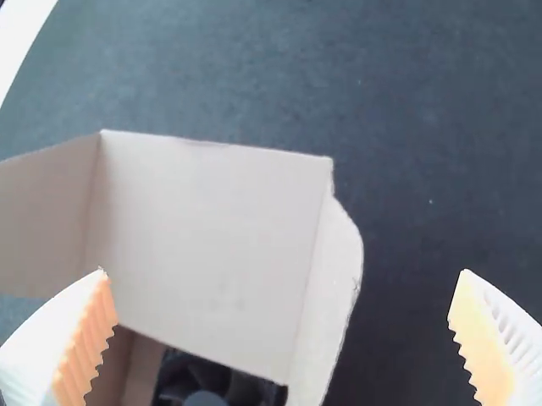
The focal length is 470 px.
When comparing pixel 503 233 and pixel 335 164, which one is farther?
pixel 335 164

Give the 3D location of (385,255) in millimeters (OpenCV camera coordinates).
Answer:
(82, 32, 347)

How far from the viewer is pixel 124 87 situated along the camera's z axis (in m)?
0.49

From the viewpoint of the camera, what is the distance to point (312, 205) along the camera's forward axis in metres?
0.24

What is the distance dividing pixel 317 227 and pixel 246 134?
0.650ft

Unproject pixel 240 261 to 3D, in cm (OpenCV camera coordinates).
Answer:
(-2.1, 2.7, 25.8)

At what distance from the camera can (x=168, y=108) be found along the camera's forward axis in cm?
45.5

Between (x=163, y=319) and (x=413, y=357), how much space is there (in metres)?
0.18

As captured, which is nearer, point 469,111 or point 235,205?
point 235,205

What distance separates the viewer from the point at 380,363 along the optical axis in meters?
0.32

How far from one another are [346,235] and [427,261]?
0.588 feet

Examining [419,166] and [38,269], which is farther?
[419,166]

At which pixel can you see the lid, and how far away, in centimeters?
(212, 254), 26.4 centimeters

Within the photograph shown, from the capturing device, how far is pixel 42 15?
61.9 centimetres

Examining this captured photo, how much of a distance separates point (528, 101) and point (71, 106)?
0.50m

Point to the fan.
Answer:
[203, 385]

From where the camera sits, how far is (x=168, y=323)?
273 millimetres

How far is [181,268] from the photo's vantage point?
271 millimetres

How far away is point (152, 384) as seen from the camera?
1.175 ft
